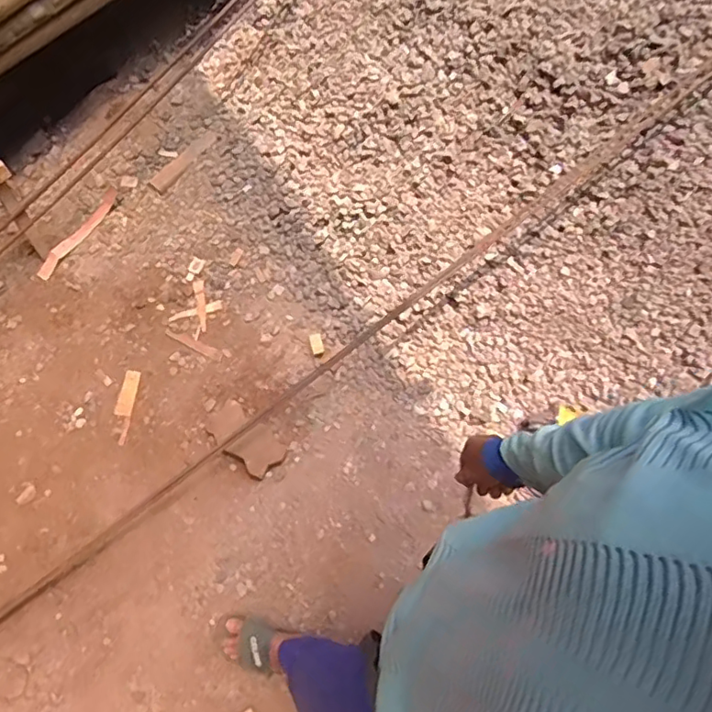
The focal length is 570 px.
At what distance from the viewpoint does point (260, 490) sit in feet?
4.71

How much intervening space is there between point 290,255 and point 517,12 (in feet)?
2.63

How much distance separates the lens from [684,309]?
128.5 cm

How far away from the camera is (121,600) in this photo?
4.416ft

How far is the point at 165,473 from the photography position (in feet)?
4.75

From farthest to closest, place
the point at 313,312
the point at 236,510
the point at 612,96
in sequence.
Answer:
the point at 313,312
the point at 236,510
the point at 612,96

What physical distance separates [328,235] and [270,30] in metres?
0.68

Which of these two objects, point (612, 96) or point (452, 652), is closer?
point (452, 652)

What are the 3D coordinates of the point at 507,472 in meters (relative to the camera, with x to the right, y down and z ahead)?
(0.175, 0.136, 0.678)

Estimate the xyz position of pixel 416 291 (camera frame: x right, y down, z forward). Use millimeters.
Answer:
(154, -169, 1491)

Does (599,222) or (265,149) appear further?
(265,149)

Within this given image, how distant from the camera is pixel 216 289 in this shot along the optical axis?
161.0 cm

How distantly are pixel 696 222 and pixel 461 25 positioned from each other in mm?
710

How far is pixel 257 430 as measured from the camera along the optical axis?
1470 millimetres

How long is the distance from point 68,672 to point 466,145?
157.1cm

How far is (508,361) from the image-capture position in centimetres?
143.0

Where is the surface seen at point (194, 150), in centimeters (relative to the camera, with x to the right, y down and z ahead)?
(-49.7, -62.8, 170.4)

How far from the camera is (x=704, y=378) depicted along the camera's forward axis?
1289 millimetres

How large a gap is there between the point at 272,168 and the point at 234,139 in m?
0.17

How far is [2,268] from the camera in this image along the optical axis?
62.83 inches

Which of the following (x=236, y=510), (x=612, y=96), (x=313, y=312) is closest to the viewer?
(x=612, y=96)

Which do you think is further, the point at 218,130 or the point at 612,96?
the point at 218,130

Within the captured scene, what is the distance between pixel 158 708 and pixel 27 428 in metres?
0.77
